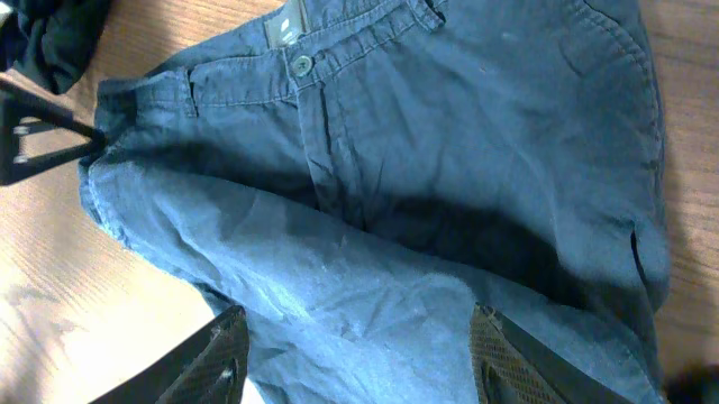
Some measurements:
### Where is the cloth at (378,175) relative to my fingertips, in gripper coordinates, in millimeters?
right by 15 millimeters, then down by 22 millimeters, then forward by 177 millimeters

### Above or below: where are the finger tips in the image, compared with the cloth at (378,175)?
below

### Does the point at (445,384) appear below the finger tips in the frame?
yes

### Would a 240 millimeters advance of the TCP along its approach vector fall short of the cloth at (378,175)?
no

